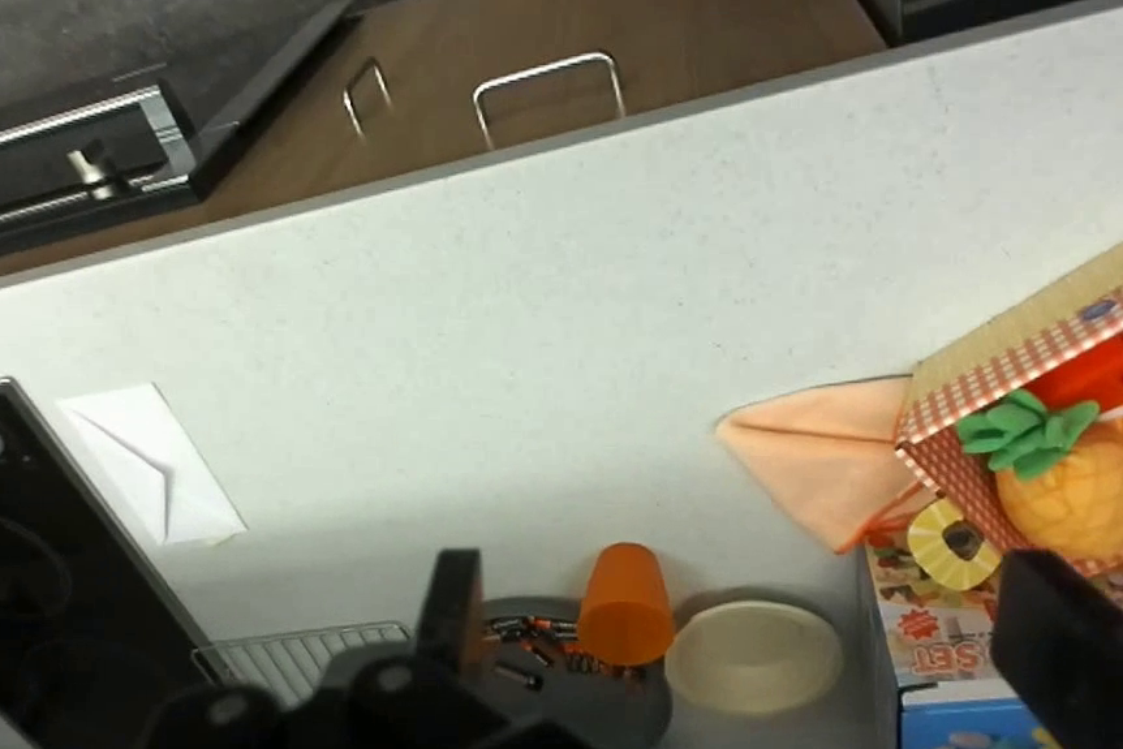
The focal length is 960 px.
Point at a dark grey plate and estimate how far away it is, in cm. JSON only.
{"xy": [607, 724], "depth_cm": 94.9}
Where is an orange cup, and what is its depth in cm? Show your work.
Location: (625, 603)
Edge pixels: (626, 543), (626, 667)
Apparent span = 667 - 543 = 124 px
Physical span ≈ 10.2 cm
Depth = focal length × physical span / apparent span = 960 × 10.2 / 124 = 79.0 cm
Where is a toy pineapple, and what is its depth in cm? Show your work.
Location: (1084, 496)
Edge pixels: (1008, 516), (1107, 425)
Apparent span = √((1107 - 1008)² + (516 - 425)²) = 134 px
Physical span ≈ 8.3 cm
Depth = focal length × physical span / apparent span = 960 × 8.3 / 134 = 59.5 cm
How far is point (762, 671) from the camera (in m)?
0.887
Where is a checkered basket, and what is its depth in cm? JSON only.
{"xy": [1094, 351], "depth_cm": 59.3}
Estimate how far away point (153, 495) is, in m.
0.836
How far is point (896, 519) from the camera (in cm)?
73.6
